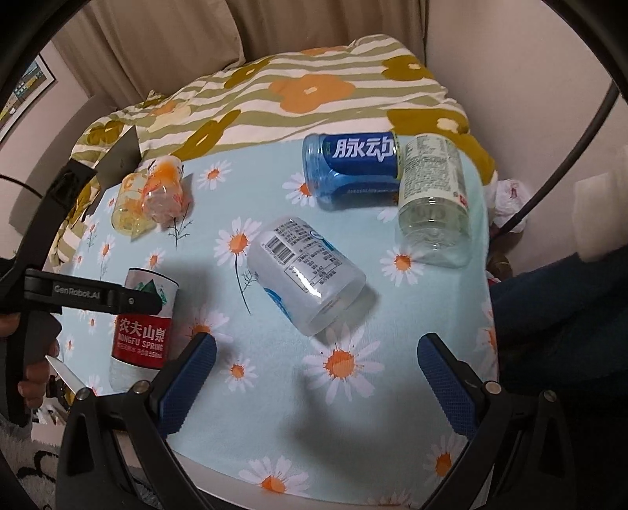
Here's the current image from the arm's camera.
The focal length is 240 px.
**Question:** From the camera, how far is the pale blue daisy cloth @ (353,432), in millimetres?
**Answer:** 155 mm

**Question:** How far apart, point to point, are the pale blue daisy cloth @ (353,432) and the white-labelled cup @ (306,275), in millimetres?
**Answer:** 129 mm

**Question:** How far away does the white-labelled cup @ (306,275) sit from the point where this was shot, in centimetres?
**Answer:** 15.0 cm

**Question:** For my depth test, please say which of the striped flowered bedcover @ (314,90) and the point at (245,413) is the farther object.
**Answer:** The striped flowered bedcover @ (314,90)

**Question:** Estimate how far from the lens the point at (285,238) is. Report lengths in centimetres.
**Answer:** 16.3 cm

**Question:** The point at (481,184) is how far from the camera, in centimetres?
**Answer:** 18.3 cm

